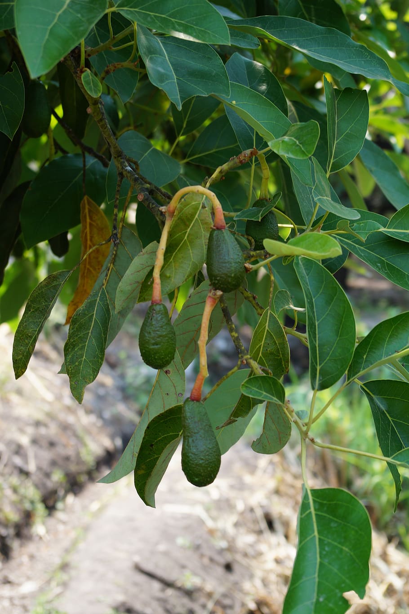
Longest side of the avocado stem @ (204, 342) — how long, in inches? 3.9 inches
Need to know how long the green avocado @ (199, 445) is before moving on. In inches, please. 3.0 inches
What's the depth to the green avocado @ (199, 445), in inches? 29.6 inches
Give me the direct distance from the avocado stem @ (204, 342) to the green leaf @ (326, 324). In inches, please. 5.8 inches
